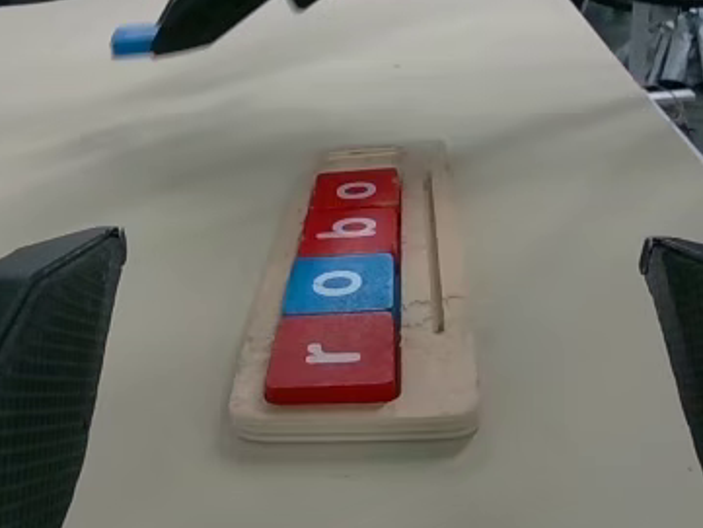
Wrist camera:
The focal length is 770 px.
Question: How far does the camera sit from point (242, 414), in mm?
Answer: 181

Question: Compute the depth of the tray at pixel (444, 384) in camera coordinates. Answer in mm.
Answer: 181

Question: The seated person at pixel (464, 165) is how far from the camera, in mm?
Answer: not in this picture

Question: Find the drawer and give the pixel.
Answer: not found

